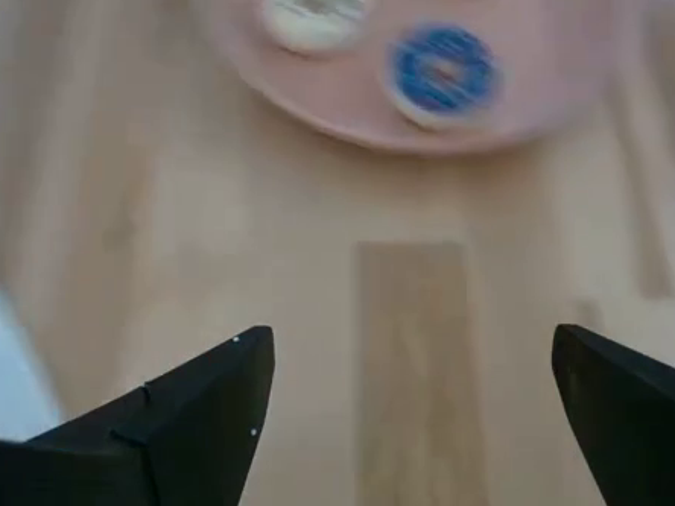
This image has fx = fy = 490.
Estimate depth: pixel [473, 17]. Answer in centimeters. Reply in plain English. In camera coordinates, pixel [473, 17] has a depth of 24cm.
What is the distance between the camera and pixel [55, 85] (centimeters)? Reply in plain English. The camera sees pixel [55, 85] at a depth of 23cm.
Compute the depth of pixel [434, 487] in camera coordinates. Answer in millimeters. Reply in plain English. From the lens, pixel [434, 487] is about 168mm away.
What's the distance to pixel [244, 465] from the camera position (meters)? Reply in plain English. Seen from the camera, pixel [244, 465] lies at a depth of 0.09m.
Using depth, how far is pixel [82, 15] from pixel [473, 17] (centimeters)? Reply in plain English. The estimated distance from pixel [473, 17] to pixel [82, 15] is 19cm.
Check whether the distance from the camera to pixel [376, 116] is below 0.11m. no
